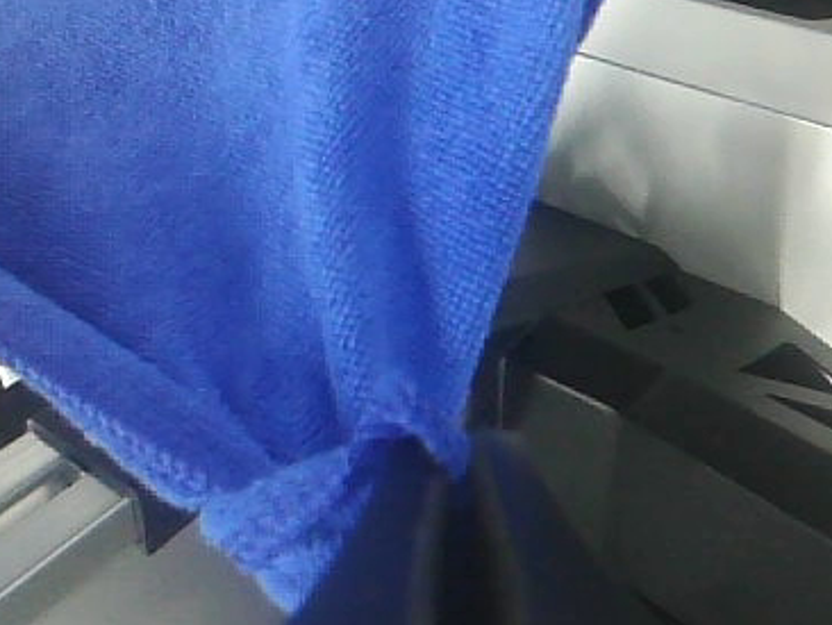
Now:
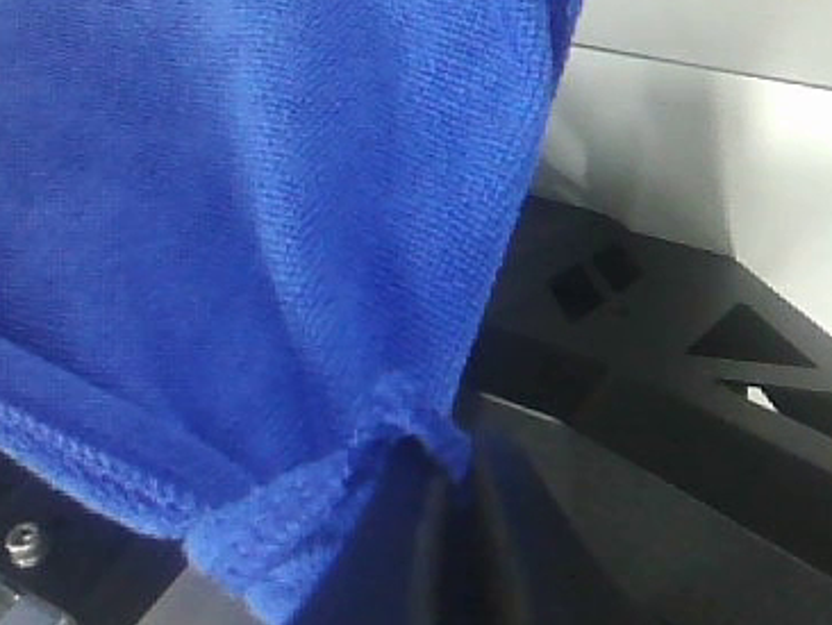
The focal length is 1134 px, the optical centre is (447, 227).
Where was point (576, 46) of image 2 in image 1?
[656, 79]
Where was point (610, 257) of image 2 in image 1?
[660, 285]
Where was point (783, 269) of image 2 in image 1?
[830, 321]
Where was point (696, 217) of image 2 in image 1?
[747, 264]
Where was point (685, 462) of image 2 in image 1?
[737, 457]
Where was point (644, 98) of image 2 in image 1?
[715, 138]
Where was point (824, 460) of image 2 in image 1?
out of view
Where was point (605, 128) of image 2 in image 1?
[671, 163]
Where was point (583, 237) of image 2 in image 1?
[635, 263]
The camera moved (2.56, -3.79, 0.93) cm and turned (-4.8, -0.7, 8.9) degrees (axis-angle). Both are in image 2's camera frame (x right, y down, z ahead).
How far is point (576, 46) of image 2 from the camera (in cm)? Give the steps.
Match in image 1: (656, 79)
Lens distortion: small
Corrected for the turn = (656, 79) rotated by (4.8, 0.7, -8.9) degrees = (640, -51)
Disparity in y = -51 - 46 = -97 px
Pixels from centre = -51 - 227 = -278 px
Depth = (focal length * move down - pixels from centre * move ahead) / disparity = (1134 * (-3.79) - (-278) * 0.93) / (-97) = (-4297.86 - (-258.54)) / (-97) = -4039.32 / (-97) = 41.6 cm
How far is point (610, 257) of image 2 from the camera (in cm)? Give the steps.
Match in image 1: (660, 285)
Lens distortion: small
Corrected for the turn = (660, 285) rotated by (4.8, 0.7, -8.9) degrees = (673, 156)
Disparity in y = 156 - 257 = -101 px
Pixels from centre = 156 - 227 = -71 px
Depth = (focal length * move down - pixels from centre * move ahead) / disparity = (1134 * (-3.79) - (-71) * 0.93) / (-101) = (-4297.86 - (-66.03)) / (-101) = -4231.83 / (-101) = 41.9 cm
